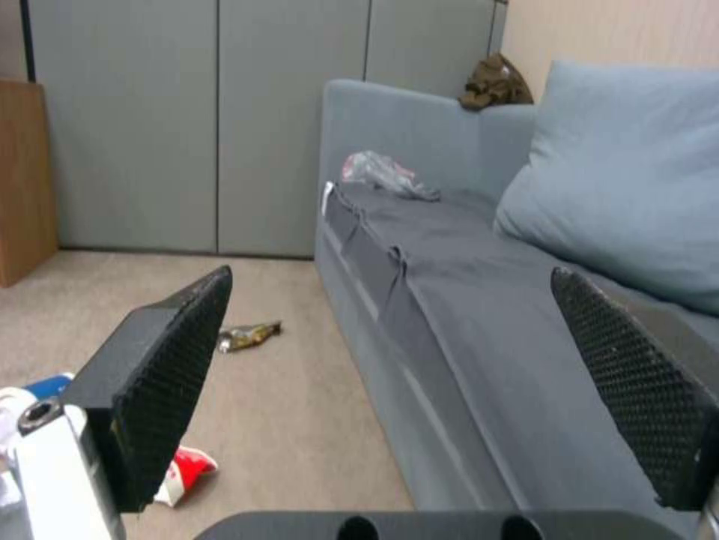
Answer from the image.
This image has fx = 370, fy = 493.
Input: I want to know how far the surface at x=329, y=464 is from the surface at x=583, y=243.
Output: 0.605 m
Input: Depth reading at the surface at x=53, y=364?
Output: 0.790 m
Input: How far back from the lens is the surface at x=583, y=243?
Output: 0.753 m
Input: Compute the depth of the surface at x=513, y=358 in camera coordinates.
Output: 0.369 m
Input: Could you check which is nearer to the camera, the surface at x=295, y=409 or the surface at x=675, y=341?
Output: the surface at x=675, y=341
Input: distance from camera to the surface at x=329, y=464?
Output: 0.630 m
Input: How far is the surface at x=220, y=415 from where the picture was taken?
Output: 0.691 m
